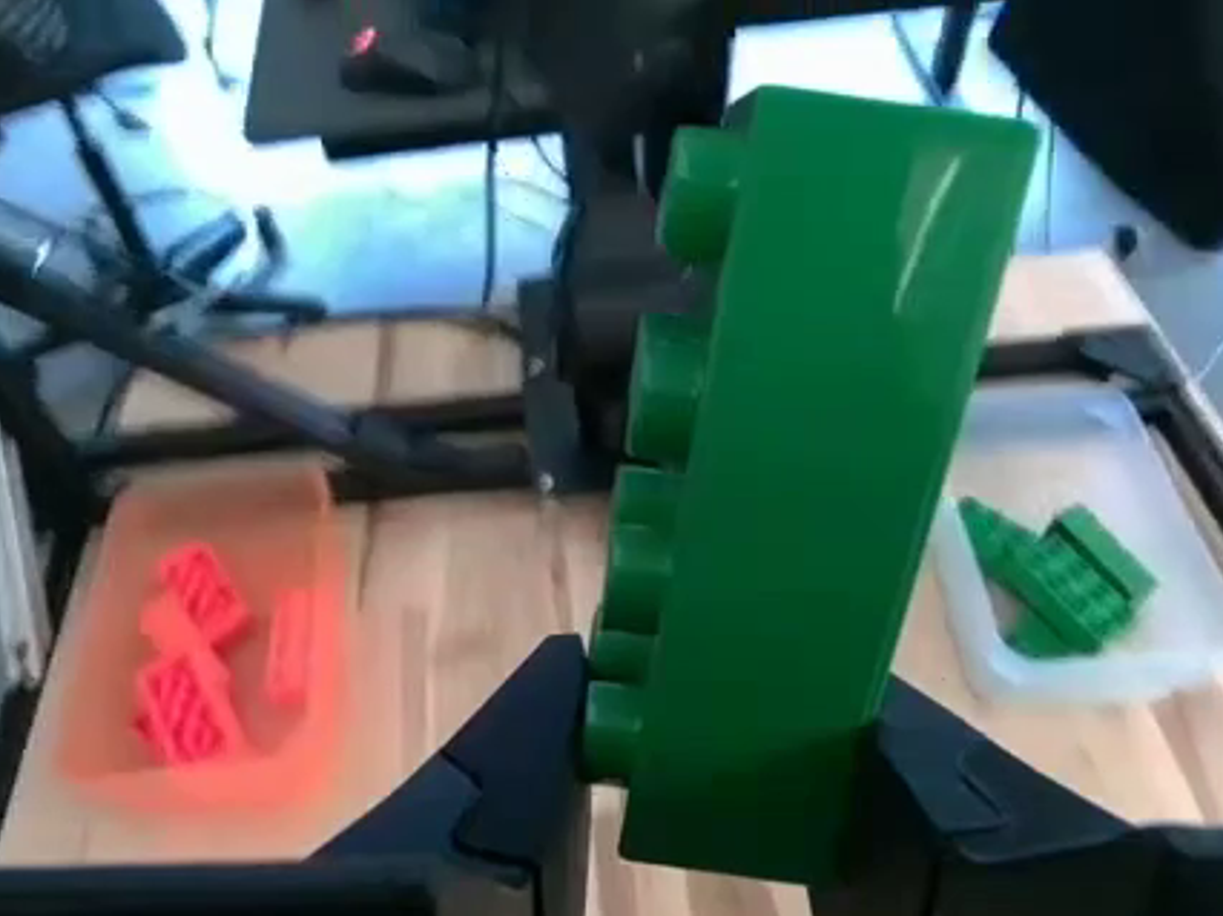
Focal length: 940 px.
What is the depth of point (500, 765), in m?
0.07
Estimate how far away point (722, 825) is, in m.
0.09
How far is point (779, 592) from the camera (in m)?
0.08
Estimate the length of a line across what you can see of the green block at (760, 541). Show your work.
Actual size ≈ 6.5 cm
Endpoints: (684, 864), (866, 101)
Size in pixels = √((866 − 684)² + (864 − 101)²) = 784 px
